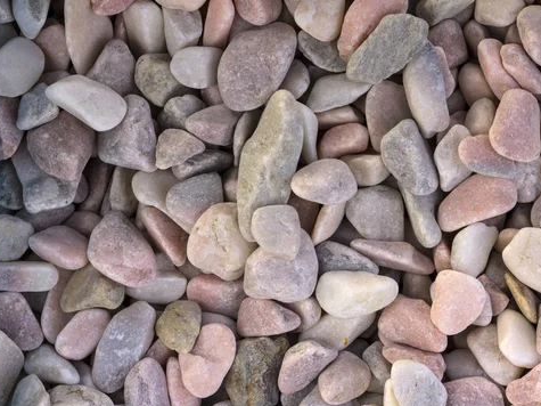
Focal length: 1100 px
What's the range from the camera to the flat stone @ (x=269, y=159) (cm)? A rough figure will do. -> 44
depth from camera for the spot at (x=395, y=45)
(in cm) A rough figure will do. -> 44
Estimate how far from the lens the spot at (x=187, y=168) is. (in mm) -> 457
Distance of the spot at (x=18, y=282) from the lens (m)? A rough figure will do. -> 0.45
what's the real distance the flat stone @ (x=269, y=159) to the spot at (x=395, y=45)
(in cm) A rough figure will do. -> 7
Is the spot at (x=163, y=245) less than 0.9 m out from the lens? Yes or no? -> Yes
